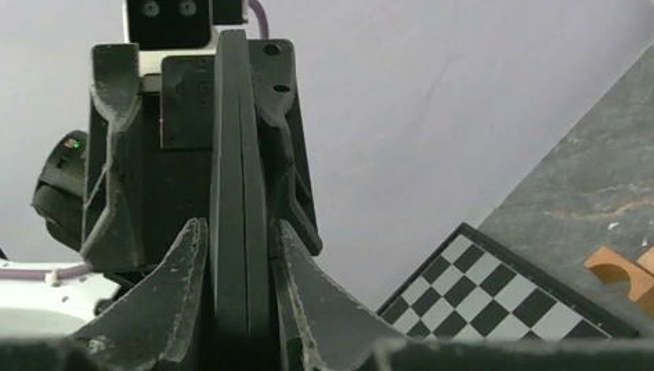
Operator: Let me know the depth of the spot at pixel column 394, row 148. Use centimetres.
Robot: about 83.7 centimetres
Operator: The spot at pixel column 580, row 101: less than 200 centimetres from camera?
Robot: yes
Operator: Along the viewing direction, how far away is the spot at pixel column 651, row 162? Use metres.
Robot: about 0.639 metres
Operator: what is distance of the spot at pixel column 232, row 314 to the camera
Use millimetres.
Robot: about 100 millimetres
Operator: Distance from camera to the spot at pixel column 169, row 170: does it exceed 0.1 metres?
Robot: yes
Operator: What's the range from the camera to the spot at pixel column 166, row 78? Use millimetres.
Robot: about 261 millimetres
